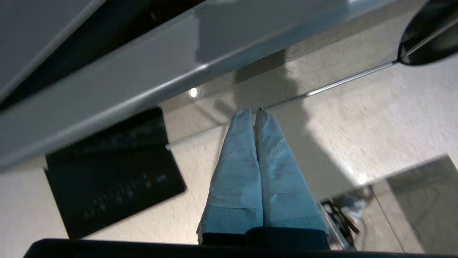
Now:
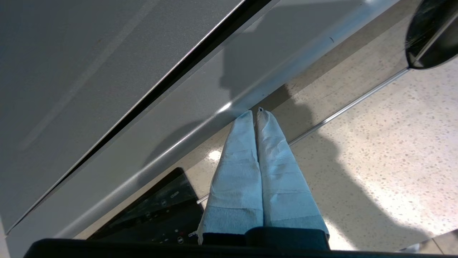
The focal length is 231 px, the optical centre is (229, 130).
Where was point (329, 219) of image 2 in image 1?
hidden
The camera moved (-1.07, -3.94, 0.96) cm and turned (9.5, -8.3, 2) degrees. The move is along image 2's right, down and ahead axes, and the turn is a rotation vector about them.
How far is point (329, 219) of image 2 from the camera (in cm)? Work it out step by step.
Match in image 1: hidden, so can't triangulate
Depth ≈ 34.1 cm
